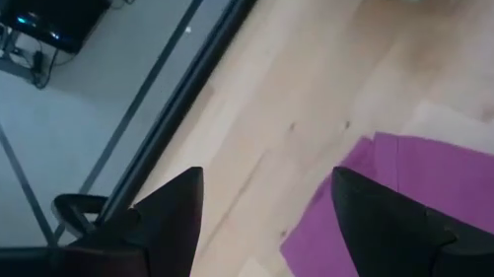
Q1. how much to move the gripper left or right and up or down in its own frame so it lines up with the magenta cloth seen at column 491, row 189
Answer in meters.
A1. 0.137 meters right; 0.042 meters down.

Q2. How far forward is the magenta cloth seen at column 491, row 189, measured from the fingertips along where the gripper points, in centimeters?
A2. About 6.6 centimeters.

